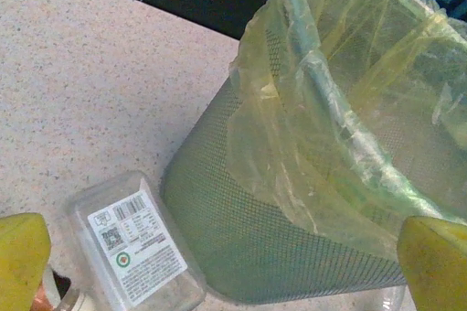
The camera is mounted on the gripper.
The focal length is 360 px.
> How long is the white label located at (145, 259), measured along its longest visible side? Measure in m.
0.08 meters.
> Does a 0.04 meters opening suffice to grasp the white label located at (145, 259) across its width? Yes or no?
No.
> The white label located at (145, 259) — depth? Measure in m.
0.31 meters.
